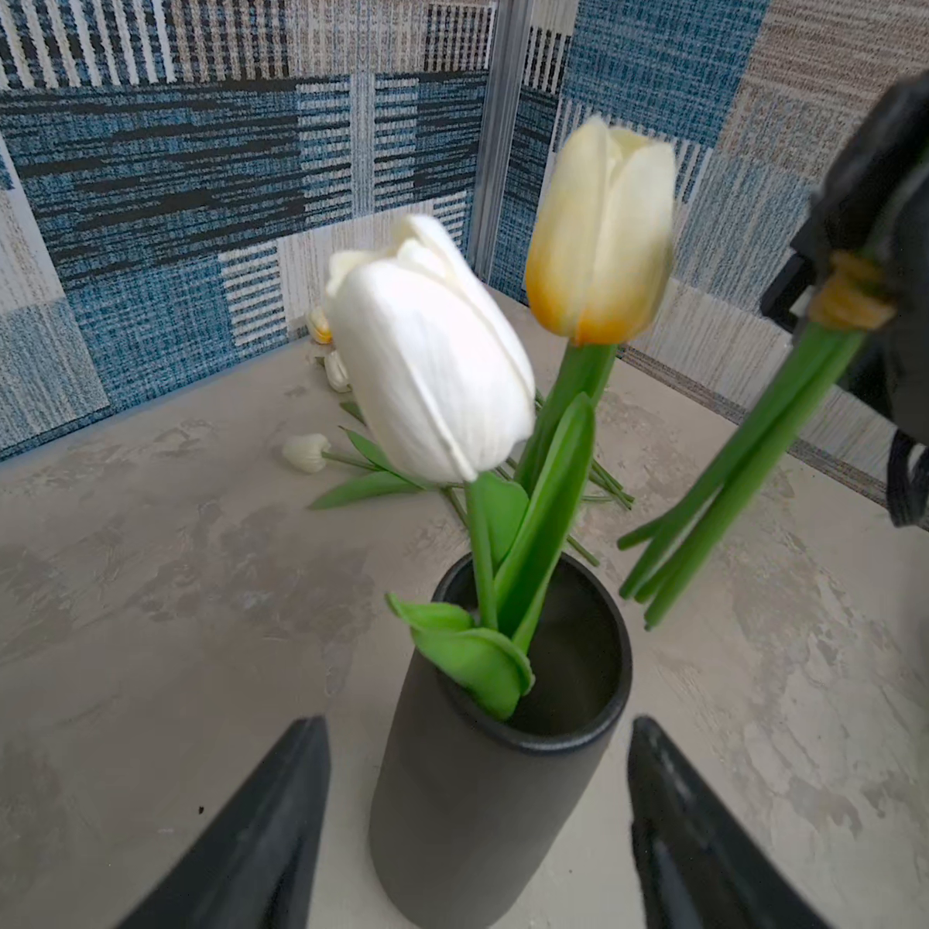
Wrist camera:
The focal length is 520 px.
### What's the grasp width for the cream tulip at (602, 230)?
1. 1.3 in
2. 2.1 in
1. 1.3 in

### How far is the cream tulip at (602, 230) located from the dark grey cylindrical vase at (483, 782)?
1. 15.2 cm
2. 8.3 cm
1. 15.2 cm

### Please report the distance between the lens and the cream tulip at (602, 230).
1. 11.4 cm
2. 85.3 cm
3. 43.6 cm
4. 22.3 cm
1. 11.4 cm

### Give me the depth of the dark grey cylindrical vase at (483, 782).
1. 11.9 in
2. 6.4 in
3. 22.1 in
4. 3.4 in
2. 6.4 in

